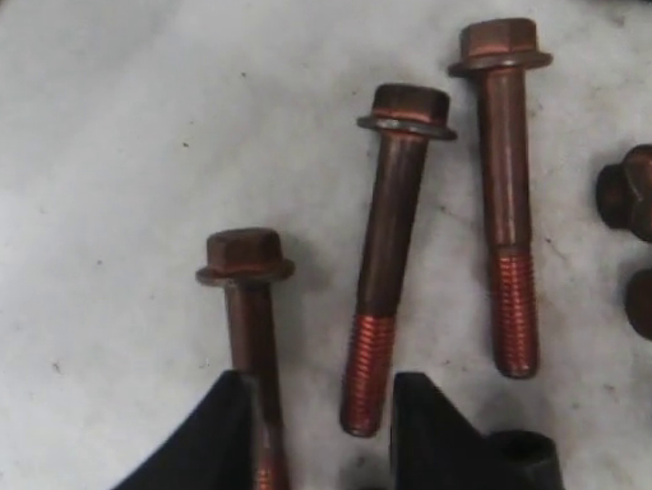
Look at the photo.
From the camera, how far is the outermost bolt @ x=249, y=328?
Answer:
Approx. 5.2 inches
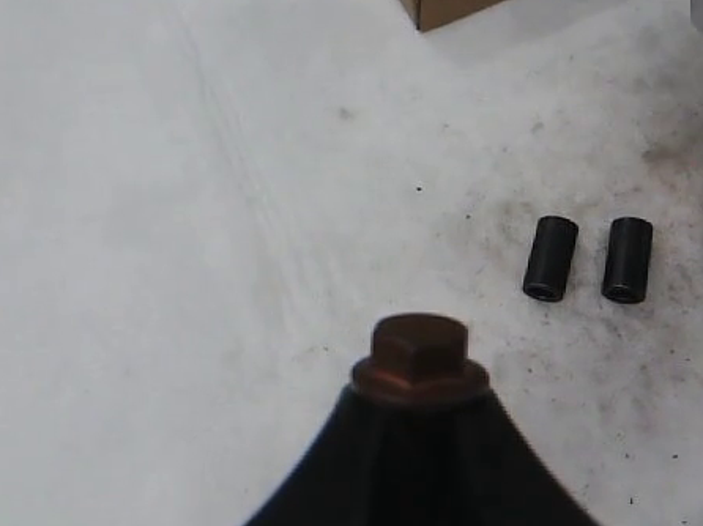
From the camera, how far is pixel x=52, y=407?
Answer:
Approx. 13.2 inches
